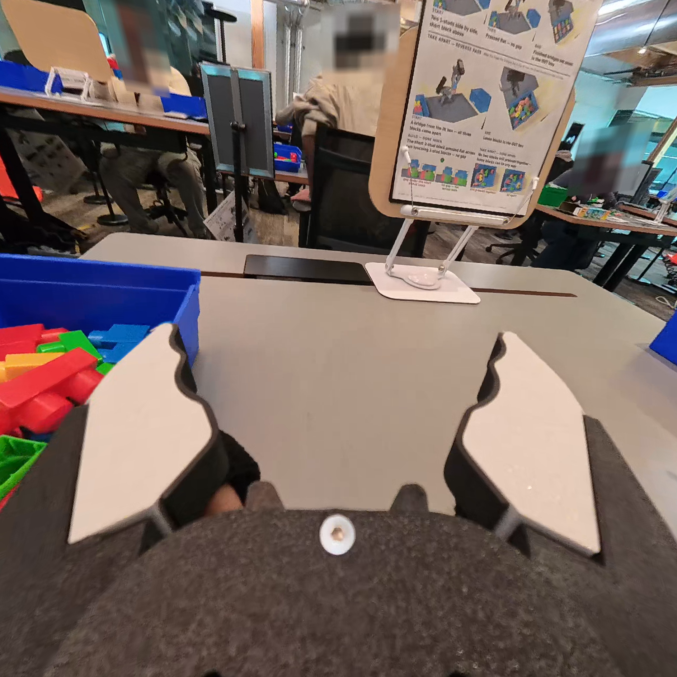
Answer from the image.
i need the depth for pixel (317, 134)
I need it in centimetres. About 92.4 centimetres.
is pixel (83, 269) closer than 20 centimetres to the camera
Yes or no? No.
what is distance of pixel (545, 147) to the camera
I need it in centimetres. About 50.0 centimetres.
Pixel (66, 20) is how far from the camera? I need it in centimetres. About 125.2 centimetres.
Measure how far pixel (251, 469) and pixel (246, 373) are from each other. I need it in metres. About 0.147 metres.
